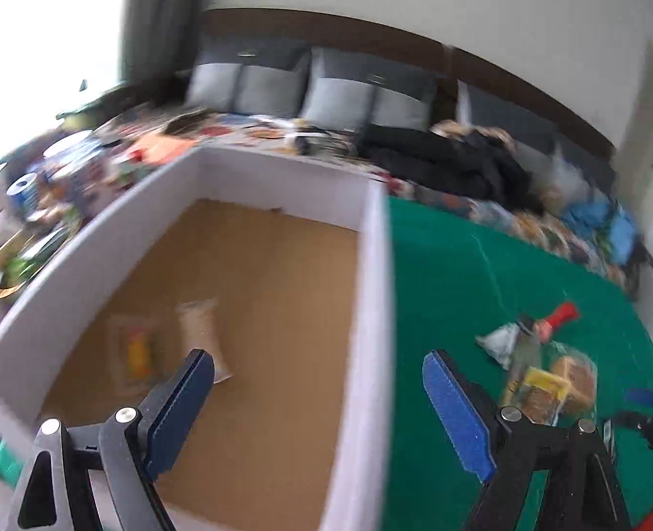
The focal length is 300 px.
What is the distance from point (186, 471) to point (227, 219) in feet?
1.223

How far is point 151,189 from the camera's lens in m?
0.331

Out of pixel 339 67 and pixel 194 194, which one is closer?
pixel 194 194

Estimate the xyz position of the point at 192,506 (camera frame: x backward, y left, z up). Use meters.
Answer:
(-0.165, 0.108, -0.196)

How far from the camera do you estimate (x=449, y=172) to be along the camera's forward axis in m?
1.027

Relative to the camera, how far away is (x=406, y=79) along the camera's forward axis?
1.149 m

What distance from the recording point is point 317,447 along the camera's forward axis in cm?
23.5

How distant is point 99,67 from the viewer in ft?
3.235

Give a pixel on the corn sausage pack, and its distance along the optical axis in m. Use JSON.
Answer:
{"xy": [139, 356], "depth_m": 0.250}

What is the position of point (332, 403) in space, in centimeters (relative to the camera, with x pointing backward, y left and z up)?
(-27.3, -0.7, -13.6)

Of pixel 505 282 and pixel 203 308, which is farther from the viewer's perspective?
pixel 505 282

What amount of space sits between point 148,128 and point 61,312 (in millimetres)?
1022

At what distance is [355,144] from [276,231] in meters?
0.730

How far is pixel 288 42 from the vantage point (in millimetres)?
1148

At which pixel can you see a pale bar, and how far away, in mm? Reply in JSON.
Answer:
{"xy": [201, 331], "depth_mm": 298}

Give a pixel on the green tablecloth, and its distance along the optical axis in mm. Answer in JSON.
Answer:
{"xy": [453, 278], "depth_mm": 477}

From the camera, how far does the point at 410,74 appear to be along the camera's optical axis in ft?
3.778

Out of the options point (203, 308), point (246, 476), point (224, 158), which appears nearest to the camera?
point (246, 476)

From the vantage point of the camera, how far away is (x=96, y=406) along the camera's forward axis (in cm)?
19.4

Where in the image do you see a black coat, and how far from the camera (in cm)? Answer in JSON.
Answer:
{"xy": [448, 162], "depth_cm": 104.5}

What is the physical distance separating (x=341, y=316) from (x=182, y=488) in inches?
10.37

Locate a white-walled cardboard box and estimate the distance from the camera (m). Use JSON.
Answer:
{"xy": [376, 307], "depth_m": 0.244}
